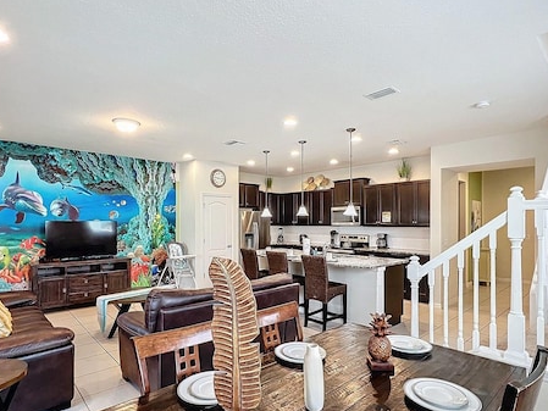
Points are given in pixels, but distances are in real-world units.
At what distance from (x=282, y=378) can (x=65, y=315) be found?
5.12 meters

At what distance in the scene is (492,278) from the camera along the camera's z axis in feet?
8.14

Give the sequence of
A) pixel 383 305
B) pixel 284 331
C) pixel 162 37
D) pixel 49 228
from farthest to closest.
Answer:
pixel 49 228, pixel 383 305, pixel 284 331, pixel 162 37

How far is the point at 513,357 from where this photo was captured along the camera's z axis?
2366 mm

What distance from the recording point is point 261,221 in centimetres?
855

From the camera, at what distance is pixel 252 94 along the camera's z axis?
11.1 feet

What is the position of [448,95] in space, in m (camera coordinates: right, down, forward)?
(1.75, -1.10, 3.52)

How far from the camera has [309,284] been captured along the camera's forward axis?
439 centimetres

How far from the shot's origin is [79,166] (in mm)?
6009

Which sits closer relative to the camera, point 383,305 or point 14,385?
point 14,385

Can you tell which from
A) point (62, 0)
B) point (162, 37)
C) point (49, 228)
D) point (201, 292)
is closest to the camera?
point (62, 0)

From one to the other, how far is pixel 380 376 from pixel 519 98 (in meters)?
3.48

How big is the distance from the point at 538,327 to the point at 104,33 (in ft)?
11.4

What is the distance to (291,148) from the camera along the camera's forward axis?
5.89 metres

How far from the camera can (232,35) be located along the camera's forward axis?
233 centimetres

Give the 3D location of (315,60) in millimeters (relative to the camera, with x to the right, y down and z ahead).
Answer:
(317, -1122, 2696)

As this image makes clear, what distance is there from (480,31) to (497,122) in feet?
8.68

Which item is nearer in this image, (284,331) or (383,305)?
(284,331)

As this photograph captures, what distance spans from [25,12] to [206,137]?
3.06 metres

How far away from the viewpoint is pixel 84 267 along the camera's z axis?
18.7 feet

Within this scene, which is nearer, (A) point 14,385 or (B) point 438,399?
(B) point 438,399

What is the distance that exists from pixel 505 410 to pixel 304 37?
228cm

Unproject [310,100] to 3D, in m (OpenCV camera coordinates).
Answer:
(0.37, -1.08, 3.57)
